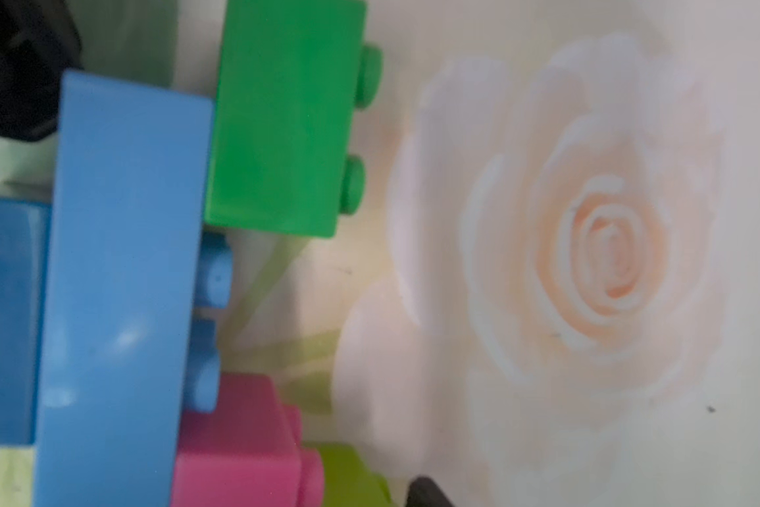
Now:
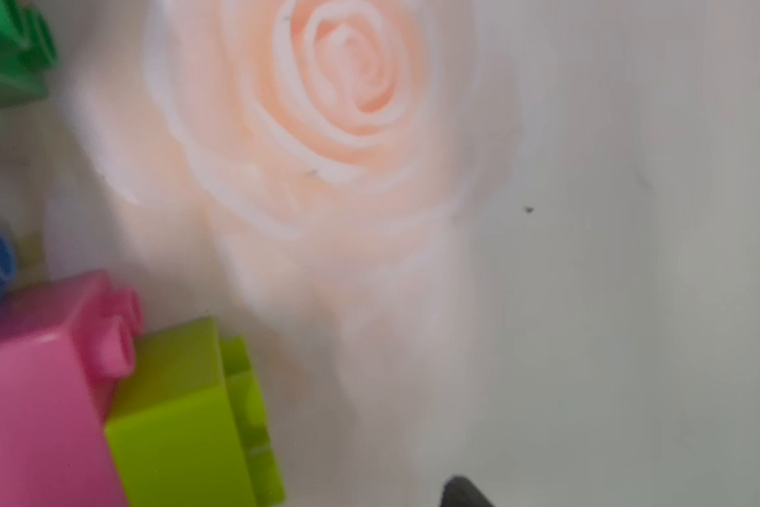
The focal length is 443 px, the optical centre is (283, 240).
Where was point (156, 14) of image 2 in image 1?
[482, 182]
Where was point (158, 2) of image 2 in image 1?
[487, 173]
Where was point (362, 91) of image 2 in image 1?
[611, 279]
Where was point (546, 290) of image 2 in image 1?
[706, 482]
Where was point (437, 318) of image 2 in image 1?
[614, 484]
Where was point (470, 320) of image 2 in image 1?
[639, 492]
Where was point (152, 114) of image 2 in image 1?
[454, 258]
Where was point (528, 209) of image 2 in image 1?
[709, 408]
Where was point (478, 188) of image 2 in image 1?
[675, 380]
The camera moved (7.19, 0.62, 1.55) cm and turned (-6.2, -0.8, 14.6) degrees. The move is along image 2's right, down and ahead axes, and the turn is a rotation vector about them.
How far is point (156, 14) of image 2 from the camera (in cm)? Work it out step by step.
Same point in image 1: (482, 182)
Lens distortion: small, but non-square pixels can throw off triangulation
Estimated depth ≈ 9.3 cm
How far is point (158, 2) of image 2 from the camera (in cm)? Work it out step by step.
Same point in image 1: (487, 173)
Lens distortion: small, but non-square pixels can throw off triangulation
Estimated depth ≈ 9.2 cm
